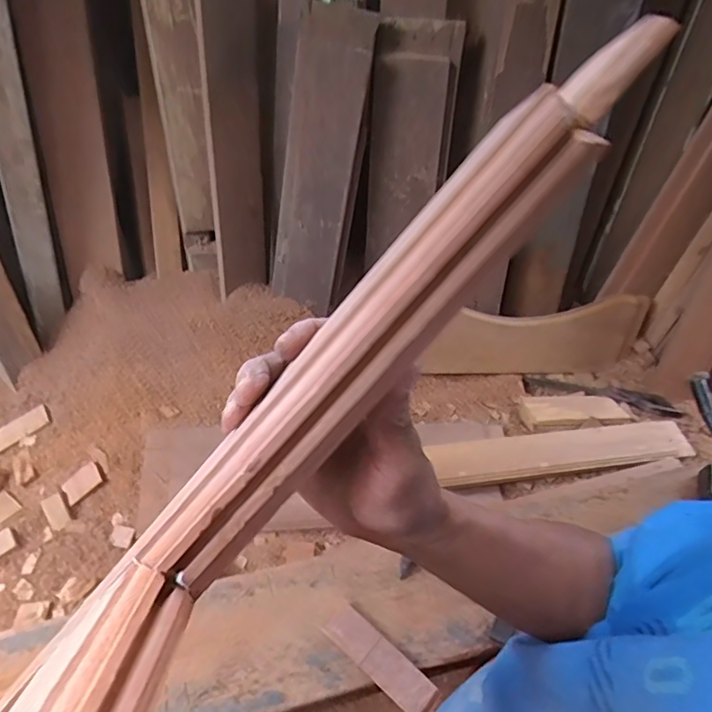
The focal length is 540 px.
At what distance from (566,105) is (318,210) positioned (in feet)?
2.743

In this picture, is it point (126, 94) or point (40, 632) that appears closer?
point (40, 632)

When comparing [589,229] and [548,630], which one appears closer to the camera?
[548,630]

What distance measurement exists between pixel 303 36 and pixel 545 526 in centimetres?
81.8

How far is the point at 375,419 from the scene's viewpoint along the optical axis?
270 mm

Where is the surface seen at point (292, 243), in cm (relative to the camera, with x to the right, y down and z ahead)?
(-12.6, -22.2, 106.9)

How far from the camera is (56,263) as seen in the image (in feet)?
3.589

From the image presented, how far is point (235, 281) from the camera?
1130 mm

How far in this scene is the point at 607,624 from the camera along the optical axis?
0.364m

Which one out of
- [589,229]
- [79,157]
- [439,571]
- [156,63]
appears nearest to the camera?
[439,571]

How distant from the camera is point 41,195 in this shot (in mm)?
1013

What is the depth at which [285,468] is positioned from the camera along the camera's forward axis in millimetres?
242

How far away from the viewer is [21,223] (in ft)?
3.367

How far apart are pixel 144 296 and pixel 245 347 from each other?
25.7 centimetres

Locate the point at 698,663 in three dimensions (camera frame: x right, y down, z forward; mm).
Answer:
(164, 147, 255)

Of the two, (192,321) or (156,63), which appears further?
(192,321)

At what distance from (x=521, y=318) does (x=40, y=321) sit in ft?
3.539

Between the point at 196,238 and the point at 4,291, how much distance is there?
1.269 ft

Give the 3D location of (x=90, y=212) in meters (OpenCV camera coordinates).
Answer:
(-0.539, -0.290, 1.101)

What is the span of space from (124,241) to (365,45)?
2.260ft

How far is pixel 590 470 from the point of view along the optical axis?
1.117 meters

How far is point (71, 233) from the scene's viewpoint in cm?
110.7

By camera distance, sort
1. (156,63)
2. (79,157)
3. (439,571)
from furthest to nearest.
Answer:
(79,157) → (156,63) → (439,571)
